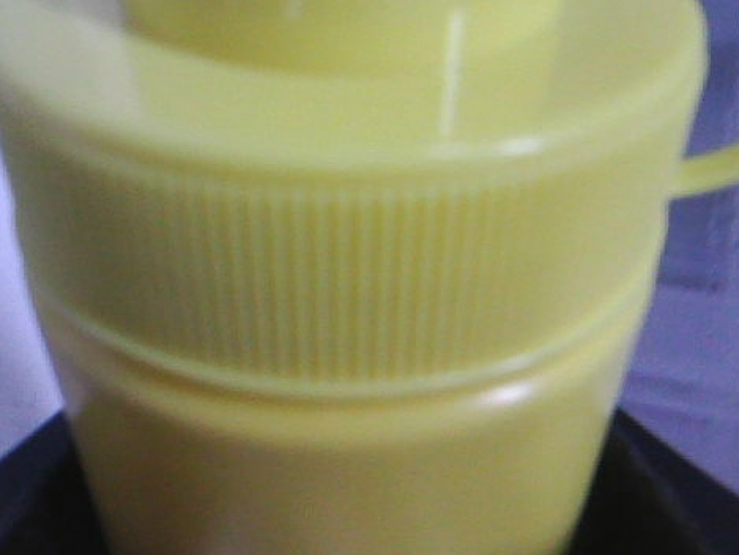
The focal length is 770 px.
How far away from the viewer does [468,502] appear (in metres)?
0.072

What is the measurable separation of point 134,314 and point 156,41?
22 millimetres

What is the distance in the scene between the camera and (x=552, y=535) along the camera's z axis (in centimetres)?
8.1

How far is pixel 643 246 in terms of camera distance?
76 millimetres

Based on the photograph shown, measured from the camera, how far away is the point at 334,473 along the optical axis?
65mm

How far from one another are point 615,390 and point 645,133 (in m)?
0.033

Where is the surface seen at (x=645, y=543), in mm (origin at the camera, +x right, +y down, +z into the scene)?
(27, 26, 82)

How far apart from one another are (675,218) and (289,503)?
0.519 metres

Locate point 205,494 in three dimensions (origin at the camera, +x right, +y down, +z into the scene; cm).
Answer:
(-1.4, 1.9, 6.9)

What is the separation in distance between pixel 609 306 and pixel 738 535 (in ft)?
0.075

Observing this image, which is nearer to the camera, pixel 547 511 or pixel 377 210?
pixel 377 210

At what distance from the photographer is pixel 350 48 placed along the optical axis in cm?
5.9

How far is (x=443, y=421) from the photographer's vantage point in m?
0.065

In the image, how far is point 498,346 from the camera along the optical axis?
0.064 m

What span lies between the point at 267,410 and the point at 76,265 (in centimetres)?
1.9

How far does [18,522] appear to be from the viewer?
74 millimetres

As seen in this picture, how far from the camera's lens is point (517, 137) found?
5.7 centimetres

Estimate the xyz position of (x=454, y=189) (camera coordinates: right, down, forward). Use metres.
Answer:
(0.006, -0.006, 0.054)

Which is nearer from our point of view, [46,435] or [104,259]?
[104,259]

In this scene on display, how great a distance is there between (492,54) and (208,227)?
0.097 feet
